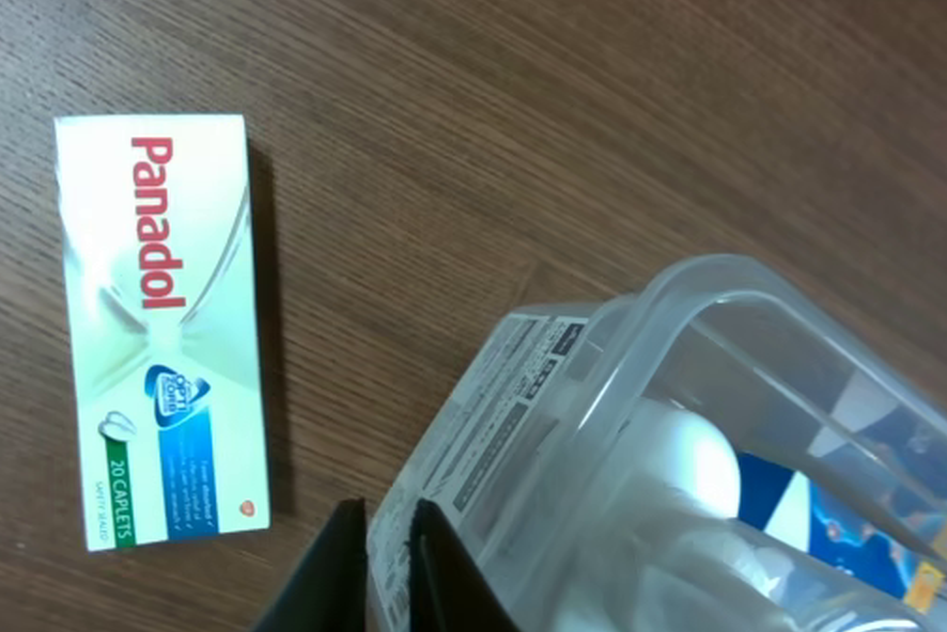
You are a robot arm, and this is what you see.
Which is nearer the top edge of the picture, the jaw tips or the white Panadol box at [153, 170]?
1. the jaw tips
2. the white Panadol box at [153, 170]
2.
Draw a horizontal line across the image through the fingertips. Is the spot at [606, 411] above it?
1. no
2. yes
2.
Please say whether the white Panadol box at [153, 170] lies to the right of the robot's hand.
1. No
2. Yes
1.
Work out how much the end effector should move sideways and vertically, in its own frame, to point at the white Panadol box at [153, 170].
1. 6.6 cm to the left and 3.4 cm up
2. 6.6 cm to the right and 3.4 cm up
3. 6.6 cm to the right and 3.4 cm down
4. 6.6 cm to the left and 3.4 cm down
1.
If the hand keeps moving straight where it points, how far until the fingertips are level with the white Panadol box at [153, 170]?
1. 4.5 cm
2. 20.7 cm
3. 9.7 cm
3.
